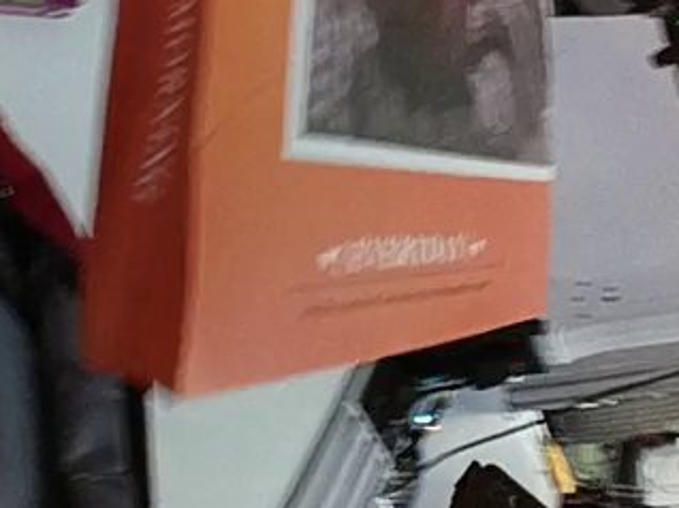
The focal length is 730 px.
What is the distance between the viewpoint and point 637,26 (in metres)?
0.61

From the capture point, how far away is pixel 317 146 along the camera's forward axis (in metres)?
0.16

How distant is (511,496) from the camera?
94 mm

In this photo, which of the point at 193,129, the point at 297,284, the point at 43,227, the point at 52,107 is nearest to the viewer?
the point at 193,129

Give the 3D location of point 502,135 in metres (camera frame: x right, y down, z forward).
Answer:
(0.054, -0.037, 0.233)

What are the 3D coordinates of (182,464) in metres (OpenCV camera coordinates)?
(-0.099, 0.142, 0.466)

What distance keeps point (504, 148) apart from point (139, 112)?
0.13 m

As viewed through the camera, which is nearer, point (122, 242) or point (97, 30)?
point (122, 242)

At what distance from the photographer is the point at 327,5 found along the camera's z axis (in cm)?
16.1

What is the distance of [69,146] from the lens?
1.387 feet

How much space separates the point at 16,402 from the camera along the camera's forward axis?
34.5 centimetres

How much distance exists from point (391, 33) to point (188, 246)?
3.20 inches

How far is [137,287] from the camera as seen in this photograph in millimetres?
144

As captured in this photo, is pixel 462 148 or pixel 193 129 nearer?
pixel 193 129

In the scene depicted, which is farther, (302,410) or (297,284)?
(302,410)

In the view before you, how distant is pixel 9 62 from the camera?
0.39m

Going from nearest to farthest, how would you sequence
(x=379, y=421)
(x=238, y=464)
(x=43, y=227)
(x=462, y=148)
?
(x=462, y=148) → (x=43, y=227) → (x=238, y=464) → (x=379, y=421)

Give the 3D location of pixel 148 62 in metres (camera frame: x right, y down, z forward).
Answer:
(-0.038, -0.038, 0.138)

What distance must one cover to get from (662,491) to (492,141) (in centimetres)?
332.0

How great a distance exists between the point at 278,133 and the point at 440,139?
0.07 m

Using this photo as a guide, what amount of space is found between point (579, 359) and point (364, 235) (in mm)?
486

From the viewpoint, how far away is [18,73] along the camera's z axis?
39.5 centimetres

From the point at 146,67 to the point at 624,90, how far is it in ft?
1.99
